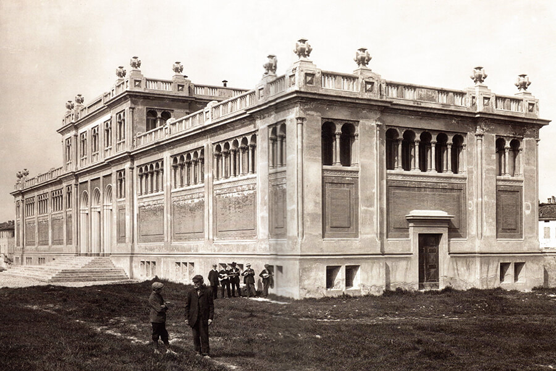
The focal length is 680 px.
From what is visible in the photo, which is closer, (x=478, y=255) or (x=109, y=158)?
(x=478, y=255)

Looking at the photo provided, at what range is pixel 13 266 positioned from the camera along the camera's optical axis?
76.3m

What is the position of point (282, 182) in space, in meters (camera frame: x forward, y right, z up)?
(29.83, 0.20, 0.12)

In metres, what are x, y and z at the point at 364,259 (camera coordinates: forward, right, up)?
(29.38, 3.74, -3.21)

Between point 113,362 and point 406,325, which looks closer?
point 113,362

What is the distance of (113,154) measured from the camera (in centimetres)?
4953

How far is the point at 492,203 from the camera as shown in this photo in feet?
109

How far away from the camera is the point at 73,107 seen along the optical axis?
62.1m

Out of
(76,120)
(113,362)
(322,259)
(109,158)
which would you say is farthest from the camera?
(76,120)

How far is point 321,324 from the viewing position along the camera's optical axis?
20.4m

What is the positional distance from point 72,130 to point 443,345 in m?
49.3

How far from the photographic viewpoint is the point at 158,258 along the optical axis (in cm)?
4197

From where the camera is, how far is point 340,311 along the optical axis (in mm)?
24000

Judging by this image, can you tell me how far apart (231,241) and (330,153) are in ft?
24.6

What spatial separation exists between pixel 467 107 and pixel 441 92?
65.8 inches

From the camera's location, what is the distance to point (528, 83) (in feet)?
115

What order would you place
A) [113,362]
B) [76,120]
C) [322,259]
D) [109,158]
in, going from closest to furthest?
1. [113,362]
2. [322,259]
3. [109,158]
4. [76,120]

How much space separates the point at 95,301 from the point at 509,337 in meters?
16.7

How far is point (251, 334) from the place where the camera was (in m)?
18.7

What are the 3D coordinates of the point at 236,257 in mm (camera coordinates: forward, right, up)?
(33125, -2042, -3524)

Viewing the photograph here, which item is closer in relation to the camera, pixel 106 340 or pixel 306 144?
pixel 106 340

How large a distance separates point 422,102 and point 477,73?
4061 millimetres

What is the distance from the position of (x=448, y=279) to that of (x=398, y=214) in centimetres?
403
